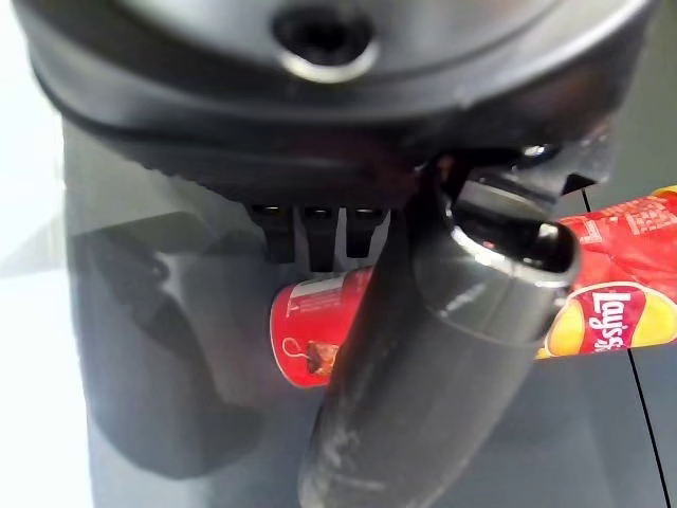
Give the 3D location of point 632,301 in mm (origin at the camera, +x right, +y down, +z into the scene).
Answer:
(106, 13, 124)

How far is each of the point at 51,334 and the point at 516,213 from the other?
0.515 ft

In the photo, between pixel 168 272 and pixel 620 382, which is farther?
pixel 620 382

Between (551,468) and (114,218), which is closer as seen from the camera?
(114,218)

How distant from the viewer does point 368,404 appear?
9.0cm

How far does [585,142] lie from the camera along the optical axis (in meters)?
0.06

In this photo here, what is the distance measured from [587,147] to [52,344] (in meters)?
0.17

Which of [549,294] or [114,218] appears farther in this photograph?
[114,218]

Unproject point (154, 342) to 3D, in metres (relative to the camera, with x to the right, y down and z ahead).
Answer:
(-0.088, 0.033, 0.140)

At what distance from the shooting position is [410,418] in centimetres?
8.4

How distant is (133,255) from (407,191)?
0.12m

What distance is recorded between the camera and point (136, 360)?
134 millimetres

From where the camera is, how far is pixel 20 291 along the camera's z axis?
11.1 centimetres

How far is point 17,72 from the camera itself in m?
0.12

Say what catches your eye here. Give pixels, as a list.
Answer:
- red can (316, 339)

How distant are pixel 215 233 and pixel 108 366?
73 mm

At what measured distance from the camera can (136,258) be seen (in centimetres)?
13.9

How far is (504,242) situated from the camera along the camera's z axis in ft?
0.25
